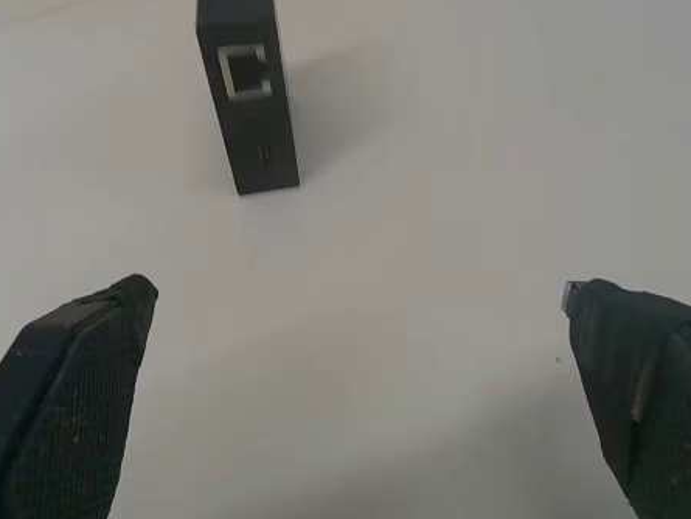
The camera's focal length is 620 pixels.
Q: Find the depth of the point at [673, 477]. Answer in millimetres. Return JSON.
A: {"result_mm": 74}
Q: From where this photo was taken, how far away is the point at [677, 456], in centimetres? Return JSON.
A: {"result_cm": 7.4}
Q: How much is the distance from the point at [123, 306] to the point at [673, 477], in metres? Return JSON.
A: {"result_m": 0.074}
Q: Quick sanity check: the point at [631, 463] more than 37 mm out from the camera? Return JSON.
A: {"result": true}
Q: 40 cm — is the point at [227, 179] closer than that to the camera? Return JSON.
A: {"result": true}
